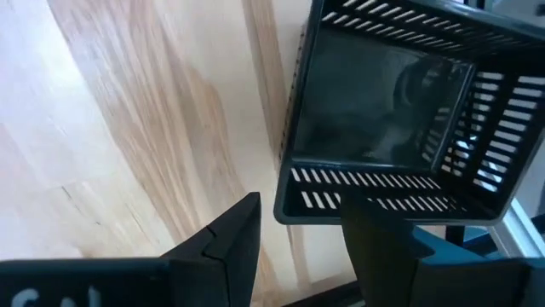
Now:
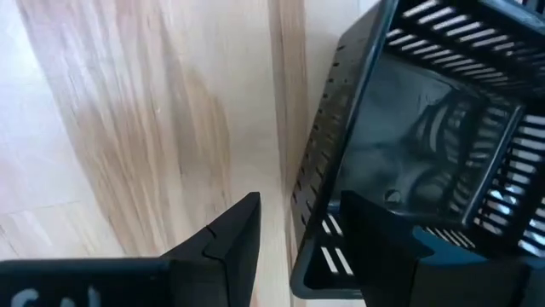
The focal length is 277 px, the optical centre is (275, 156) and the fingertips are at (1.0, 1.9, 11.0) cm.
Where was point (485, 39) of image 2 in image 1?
[413, 17]
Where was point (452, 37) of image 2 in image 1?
[387, 17]
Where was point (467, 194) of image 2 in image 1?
[436, 145]
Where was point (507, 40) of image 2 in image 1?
[427, 16]
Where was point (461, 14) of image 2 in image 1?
[383, 3]
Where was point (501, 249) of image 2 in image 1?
[461, 187]
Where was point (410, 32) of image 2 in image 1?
[354, 16]
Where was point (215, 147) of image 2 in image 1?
[215, 124]
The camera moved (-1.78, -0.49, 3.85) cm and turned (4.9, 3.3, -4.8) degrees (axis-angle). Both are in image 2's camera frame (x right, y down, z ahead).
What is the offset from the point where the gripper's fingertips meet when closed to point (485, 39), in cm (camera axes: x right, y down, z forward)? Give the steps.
In image 1: (413, 17)
Lens distortion: small
With the camera's turn undone = (413, 17) rotated by (-4.9, -3.3, 4.8) degrees = (399, 59)
Disparity in x = 399 − 485 = -86 px
Pixels from centre = 399 − 275 = 124 px
Depth = (focal length × move right − pixels from centre × move ahead) / disparity = (277 × (-1.78) − 124 × 3.85) / (-86) = (-493.06 − 477.4) / (-86) = -970.46 / (-86) = 11.3 cm
Right of the camera = (x − centre x) × depth / focal length = (485 − 275) × 11.3 / 277 = 8.6 cm
Down from the camera = (y − centre y) × depth / focal length = (39 − 156) × 11.3 / 277 = -4.8 cm
From the fingertips = (right, down, depth) − fingertips = (8.6, -4.8, 11.3) − (1.0, 1.9, 11.0) = (7.6, -6.7, 0.3) cm
Between the fingers? no
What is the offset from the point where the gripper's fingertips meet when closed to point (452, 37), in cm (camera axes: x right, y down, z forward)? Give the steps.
In image 1: (387, 17)
Lens distortion: small
With the camera's turn undone = (387, 17) rotated by (-4.9, -3.3, 4.8) degrees = (375, 57)
Disparity in x = 375 − 452 = -77 px
Pixels from centre = 375 − 275 = 100 px
Depth = (focal length × move right − pixels from centre × move ahead) / disparity = (277 × (-1.78) − 100 × 3.85) / (-77) = (-493.06 − 385) / (-77) = -878.06 / (-77) = 11.4 cm
Right of the camera = (x − centre x) × depth / focal length = (452 − 275) × 11.4 / 277 = 7.3 cm
Down from the camera = (y − centre y) × depth / focal length = (37 − 156) × 11.4 / 277 = -4.9 cm
From the fingertips = (right, down, depth) − fingertips = (7.3, -4.9, 11.4) − (1.0, 1.9, 11.0) = (6.3, -6.8, 0.4) cm
Between the fingers? no
